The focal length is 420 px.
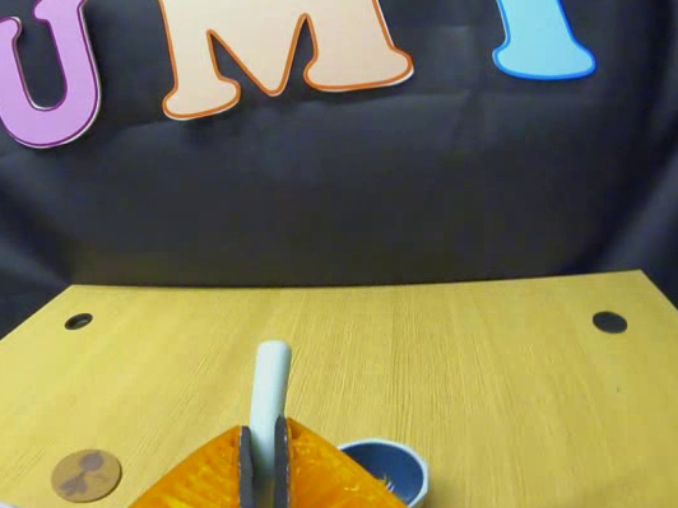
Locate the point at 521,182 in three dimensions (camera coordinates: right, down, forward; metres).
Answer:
(0.276, -0.117, 0.558)

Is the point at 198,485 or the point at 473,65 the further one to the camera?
the point at 473,65

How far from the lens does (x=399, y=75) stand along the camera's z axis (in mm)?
506

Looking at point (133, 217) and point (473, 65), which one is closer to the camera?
point (473, 65)

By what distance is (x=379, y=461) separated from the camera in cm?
26.5

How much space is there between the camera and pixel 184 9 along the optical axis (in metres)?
0.451

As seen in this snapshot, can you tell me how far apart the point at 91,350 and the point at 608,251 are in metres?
0.861

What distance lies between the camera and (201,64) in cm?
49.4

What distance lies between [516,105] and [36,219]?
0.817 meters

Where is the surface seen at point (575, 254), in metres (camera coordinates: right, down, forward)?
(0.400, 0.000, 0.604)

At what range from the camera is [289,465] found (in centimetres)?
10.7

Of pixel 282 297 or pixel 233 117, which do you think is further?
pixel 282 297

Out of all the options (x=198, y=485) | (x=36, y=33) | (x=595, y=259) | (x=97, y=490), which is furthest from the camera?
(x=595, y=259)

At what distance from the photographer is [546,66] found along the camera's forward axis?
0.475 metres

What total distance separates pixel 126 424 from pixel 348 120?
52.4cm

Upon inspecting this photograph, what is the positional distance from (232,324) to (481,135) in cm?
47.4

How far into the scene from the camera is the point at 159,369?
47.9 cm

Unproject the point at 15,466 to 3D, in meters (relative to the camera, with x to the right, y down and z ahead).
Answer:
(-0.345, 0.280, 0.289)

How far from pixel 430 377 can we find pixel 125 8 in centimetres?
70.5

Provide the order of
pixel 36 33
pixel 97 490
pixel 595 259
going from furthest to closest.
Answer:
1. pixel 595 259
2. pixel 36 33
3. pixel 97 490

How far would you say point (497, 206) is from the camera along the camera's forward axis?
22.82 inches

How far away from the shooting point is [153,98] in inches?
20.24

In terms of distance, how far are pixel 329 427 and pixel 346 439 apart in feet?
0.086
